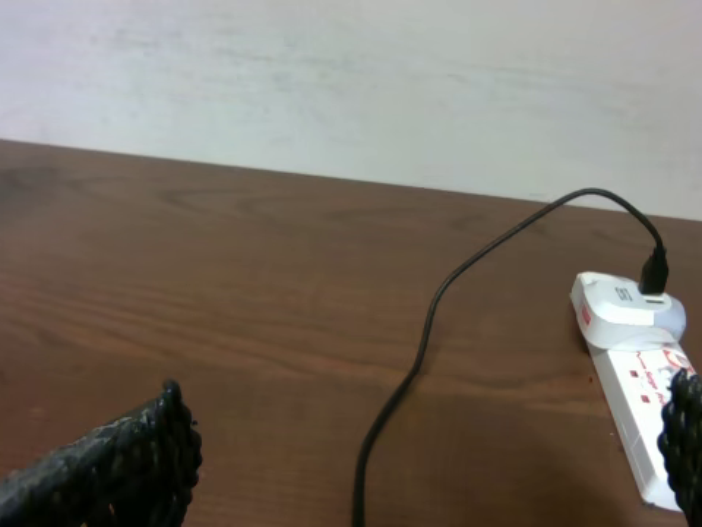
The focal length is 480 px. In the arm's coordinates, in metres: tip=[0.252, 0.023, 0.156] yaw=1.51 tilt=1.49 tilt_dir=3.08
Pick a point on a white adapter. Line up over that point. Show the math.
White adapter: pixel (633, 322)
Where the gripper would land: below the image
Offset right in the image ~ 0.153 m
Offset up in the image ~ 0.201 m
Image right, in the arm's axes = (cos(yaw), sin(yaw)) = (cos(1.51), sin(1.51)) = (0.061, 0.998)
Image up, in the arm's axes = (-sin(yaw), cos(yaw)) = (-0.998, 0.061)
Move = offset right * image right + offset up * image up = 0.153 * (0.061, 0.998) + 0.201 * (-0.998, 0.061) = (-0.191, 0.165) m
New position = tip + move = (0.252, 0.023) + (-0.191, 0.165) = (0.061, 0.188) m
Length of the move = sqrt((-0.191)**2 + 0.165**2) = 0.252 m
Lined up already (within 0.02 m)? 0.252 >= 0.02, so no
